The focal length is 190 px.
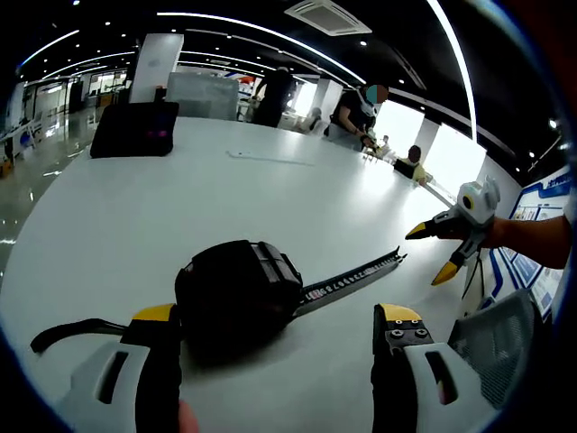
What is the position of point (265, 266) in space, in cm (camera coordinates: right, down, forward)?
(-1.0, 2.5, 10.1)

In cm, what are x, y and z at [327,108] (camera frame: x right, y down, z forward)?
(130.0, -326.1, 484.7)

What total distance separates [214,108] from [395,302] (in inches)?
49.76

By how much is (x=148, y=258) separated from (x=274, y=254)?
5.99 inches

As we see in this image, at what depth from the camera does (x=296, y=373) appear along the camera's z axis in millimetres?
125

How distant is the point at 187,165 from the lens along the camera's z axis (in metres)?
0.366

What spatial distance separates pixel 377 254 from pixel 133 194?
0.424 meters

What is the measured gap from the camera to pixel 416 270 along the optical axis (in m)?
0.301

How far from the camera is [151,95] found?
122.83 inches

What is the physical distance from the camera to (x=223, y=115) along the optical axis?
104.7 centimetres

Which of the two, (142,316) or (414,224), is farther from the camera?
(414,224)

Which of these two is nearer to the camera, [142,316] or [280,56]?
[142,316]

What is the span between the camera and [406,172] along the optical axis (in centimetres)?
162.8

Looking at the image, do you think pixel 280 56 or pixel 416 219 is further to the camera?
pixel 280 56

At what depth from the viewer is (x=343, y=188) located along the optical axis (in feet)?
1.764

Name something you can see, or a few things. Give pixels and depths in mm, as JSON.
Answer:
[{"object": "case", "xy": [239, 292], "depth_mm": 90}]

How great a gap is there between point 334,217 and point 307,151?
1.777ft

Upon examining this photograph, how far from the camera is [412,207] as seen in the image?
2.242ft
